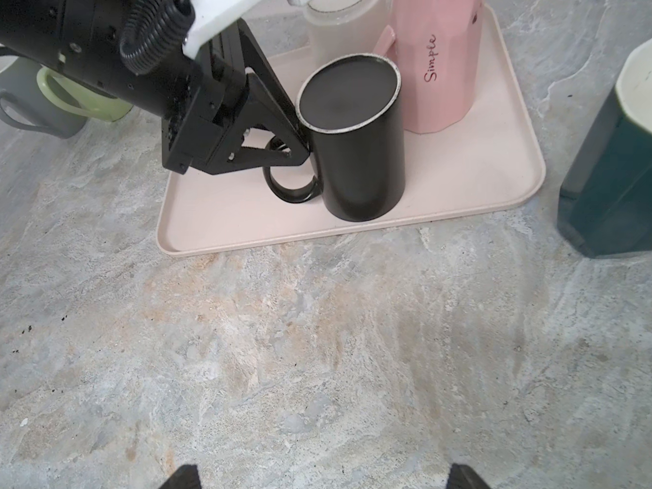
Q: which direction should the robot hand go, and how much, to face the pale pink rectangular tray at pixel (477, 194) straight on
[centimeters]
A: right: 13.7 cm, then up: 3.0 cm
Q: Is the gripper going to be short of the pale pink rectangular tray at pixel (477, 194) even after moving 10 cm in the direction it points? Answer yes or no.
A: yes
